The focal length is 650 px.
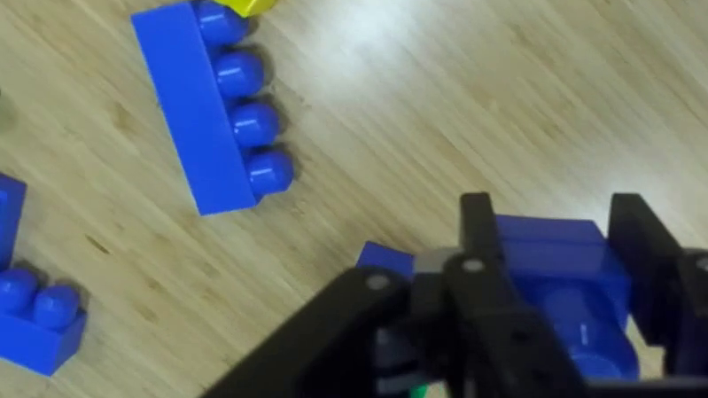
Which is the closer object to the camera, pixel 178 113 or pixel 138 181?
pixel 178 113

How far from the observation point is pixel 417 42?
381mm

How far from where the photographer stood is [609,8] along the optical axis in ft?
1.150

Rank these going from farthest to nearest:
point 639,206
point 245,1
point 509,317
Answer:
1. point 245,1
2. point 639,206
3. point 509,317

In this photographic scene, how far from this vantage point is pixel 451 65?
382 mm

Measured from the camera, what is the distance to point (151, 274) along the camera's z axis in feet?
1.574

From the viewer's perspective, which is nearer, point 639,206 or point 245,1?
point 639,206

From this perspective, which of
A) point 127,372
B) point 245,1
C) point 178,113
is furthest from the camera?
point 127,372

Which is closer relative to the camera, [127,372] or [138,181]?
[138,181]

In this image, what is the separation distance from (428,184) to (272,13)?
0.142 meters

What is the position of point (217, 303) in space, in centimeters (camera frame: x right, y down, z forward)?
(-9.4, 7.3, 47.8)

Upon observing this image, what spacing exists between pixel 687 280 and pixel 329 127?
1.024 feet

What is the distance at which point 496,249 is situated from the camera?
13.3 cm

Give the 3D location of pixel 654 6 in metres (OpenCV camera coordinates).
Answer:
(0.170, -0.109, 0.345)

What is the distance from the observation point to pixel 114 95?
0.437 m

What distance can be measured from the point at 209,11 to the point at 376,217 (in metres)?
0.162

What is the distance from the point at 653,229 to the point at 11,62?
43.2 cm

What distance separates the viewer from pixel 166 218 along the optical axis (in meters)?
0.461

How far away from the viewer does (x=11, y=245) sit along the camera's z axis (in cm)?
49.3

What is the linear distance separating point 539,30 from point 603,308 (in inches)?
10.21

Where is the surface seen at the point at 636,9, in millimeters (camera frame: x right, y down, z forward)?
(160, -108, 347)

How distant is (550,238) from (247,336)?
35.2 centimetres

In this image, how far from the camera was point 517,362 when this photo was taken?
0.090m
